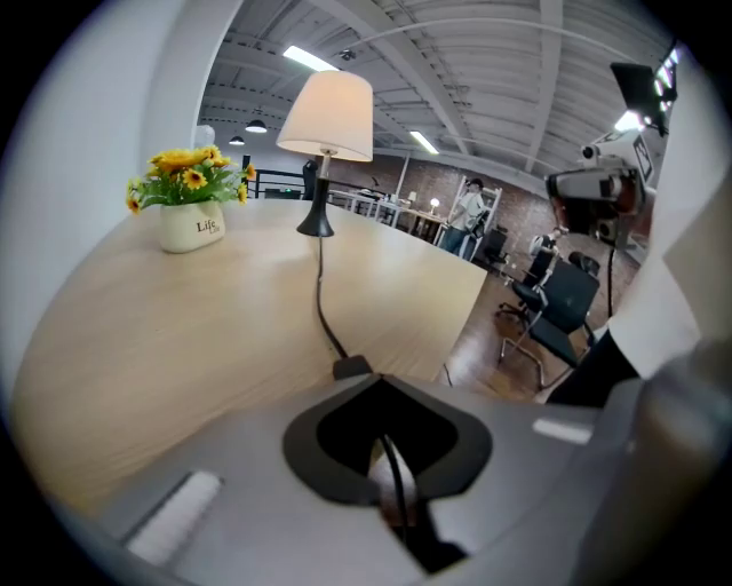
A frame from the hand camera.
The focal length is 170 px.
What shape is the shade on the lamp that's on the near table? It's a tapered cone with the top cut off, wider at the bottom than at the top.
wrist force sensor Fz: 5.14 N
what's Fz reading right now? 5.14 N
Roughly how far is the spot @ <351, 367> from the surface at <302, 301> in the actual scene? Around 101mm.
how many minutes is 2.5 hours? 150 minutes
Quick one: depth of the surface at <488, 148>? Around 2939mm.
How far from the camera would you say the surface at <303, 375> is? Around 114mm.
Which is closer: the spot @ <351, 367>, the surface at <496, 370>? The spot @ <351, 367>.
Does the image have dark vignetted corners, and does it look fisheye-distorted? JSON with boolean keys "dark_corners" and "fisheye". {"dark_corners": true, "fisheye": true}
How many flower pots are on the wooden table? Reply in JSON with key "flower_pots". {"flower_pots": 1}
